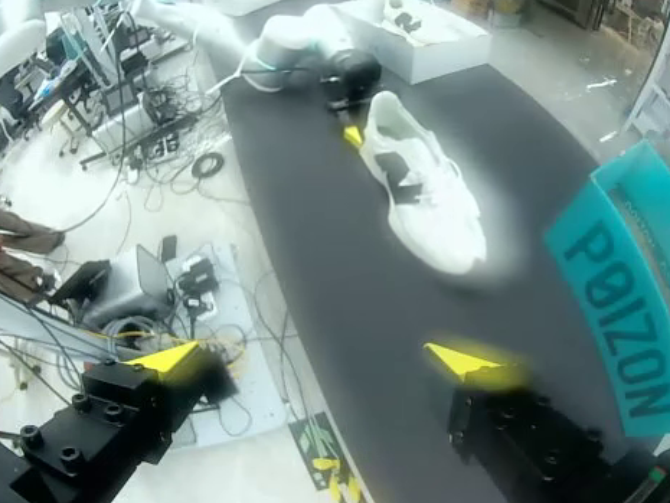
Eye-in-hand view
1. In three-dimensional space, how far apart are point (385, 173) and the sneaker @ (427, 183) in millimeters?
80
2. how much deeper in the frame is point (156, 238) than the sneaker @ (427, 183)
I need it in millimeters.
1002
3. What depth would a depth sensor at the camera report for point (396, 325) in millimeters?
380
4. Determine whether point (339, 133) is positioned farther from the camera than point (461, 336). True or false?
true
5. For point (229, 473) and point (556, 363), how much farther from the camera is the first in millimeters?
551
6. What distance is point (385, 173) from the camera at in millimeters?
435
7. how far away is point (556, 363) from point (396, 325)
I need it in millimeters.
252
